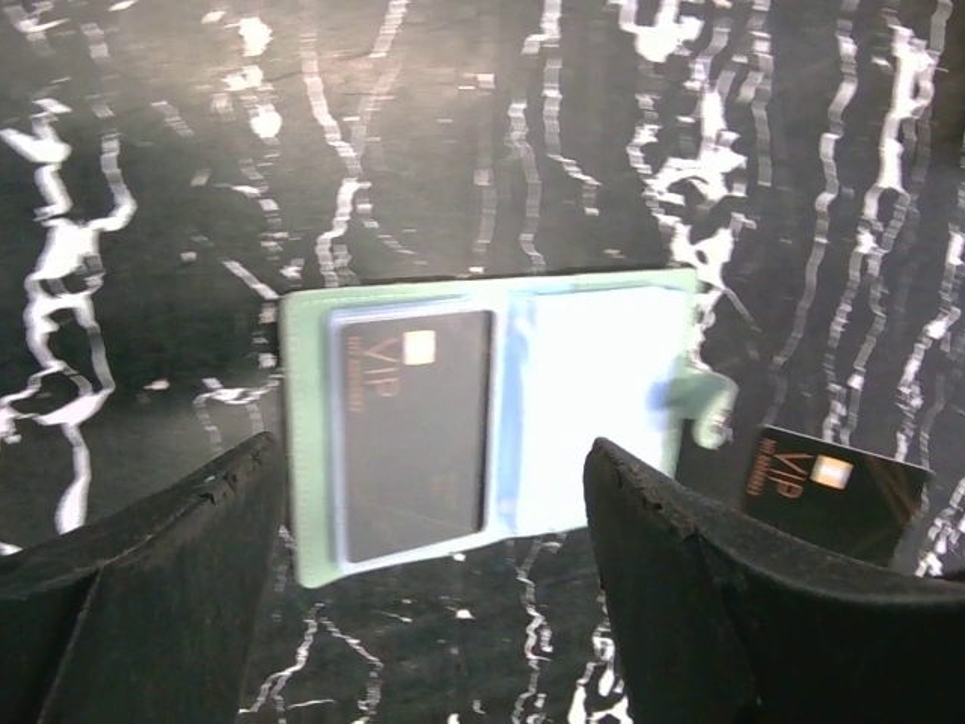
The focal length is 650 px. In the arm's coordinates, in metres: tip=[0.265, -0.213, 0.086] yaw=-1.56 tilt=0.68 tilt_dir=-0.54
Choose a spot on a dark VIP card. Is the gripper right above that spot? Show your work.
Dark VIP card: pixel (833, 493)
Going straight down, the gripper lands at: (352, 364)
Offset right in the picture ≈ 0.157 m
Offset up in the picture ≈ -0.050 m
Picture right, in the arm's axes = (cos(yaw), sin(yaw)) = (cos(-1.56), sin(-1.56)) = (0.011, -1.000)
Picture up, in the arm's axes = (-sin(yaw), cos(yaw)) = (1.000, 0.011)
Move = offset right × picture right + offset up × picture up = 0.157 × (0.011, -1.000) + (-0.050) × (1.000, 0.011) = (-0.048, -0.158) m
Goal = tip + move = (0.265, -0.213) + (-0.048, -0.158) = (0.217, -0.371) m
Distance to move = √((-0.048)² + (-0.158)²) = 0.165 m
Lined up (within 0.02 m)? 0.165 ≥ 0.02, so no
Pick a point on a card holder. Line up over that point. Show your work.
Card holder: pixel (460, 380)
Going straight down, the gripper lands at: (352, 364)
Offset right in the picture ≈ 0.038 m
Offset up in the picture ≈ -0.010 m
Picture right, in the arm's axes = (cos(yaw), sin(yaw)) = (cos(-1.56), sin(-1.56)) = (0.011, -1.000)
Picture up, in the arm's axes = (-sin(yaw), cos(yaw)) = (1.000, 0.011)
Move = offset right × picture right + offset up × picture up = 0.038 × (0.011, -1.000) + (-0.010) × (1.000, 0.011) = (-0.010, -0.038) m
Goal = tip + move = (0.265, -0.213) + (-0.010, -0.038) = (0.255, -0.251) m
Distance to move = √((-0.010)² + (-0.038)²) = 0.039 m
Lined up before moving (within 0.02 m)? 0.039 ≥ 0.02, so no
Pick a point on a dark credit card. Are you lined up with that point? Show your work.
Dark credit card: pixel (415, 358)
Going straight down, the gripper lands at: (352, 364)
Offset right in the picture ≈ 0.021 m
Offset up in the picture ≈ 0.000 m
Picture right, in the arm's axes = (cos(yaw), sin(yaw)) = (cos(-1.56), sin(-1.56)) = (0.011, -1.000)
Picture up, in the arm's axes = (-sin(yaw), cos(yaw)) = (1.000, 0.011)
Move = offset right × picture right + offset up × picture up = 0.021 × (0.011, -1.000) + 0.000 × (1.000, 0.011) = (0.000, -0.021) m
Goal = tip + move = (0.265, -0.213) + (0.000, -0.021) = (0.265, -0.234) m
Distance to move = √(0.000² + (-0.021)²) = 0.021 m
Lined up (within 0.02 m)? 0.021 ≥ 0.02, so no
